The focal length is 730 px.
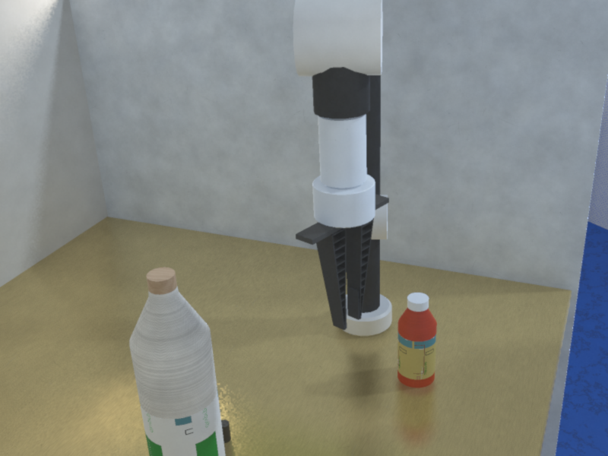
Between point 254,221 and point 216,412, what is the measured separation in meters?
0.709

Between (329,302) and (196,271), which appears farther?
(196,271)

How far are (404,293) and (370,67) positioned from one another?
0.711 m

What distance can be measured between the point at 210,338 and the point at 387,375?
0.386 meters

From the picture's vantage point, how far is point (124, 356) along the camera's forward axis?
1.168 meters

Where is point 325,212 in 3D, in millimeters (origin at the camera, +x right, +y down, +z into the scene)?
(21, -15, 718)

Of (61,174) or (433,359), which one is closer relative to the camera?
(433,359)

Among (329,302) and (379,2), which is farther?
(329,302)

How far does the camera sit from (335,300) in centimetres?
77.0

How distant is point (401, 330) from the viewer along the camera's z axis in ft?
3.410

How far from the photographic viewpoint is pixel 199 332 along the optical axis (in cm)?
78.3

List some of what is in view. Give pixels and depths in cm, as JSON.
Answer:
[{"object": "bottle", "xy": [416, 343], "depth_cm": 103.1}, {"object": "cap", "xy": [226, 431], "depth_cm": 97.2}]

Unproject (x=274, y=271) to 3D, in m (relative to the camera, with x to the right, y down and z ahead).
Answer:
(-0.056, 0.083, 1.396)

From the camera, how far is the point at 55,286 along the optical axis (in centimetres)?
138.4

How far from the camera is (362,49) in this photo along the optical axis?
63.8 centimetres

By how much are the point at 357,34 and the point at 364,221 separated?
0.185 metres

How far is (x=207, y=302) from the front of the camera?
1.305 m

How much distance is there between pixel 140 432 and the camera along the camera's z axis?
100.7 centimetres
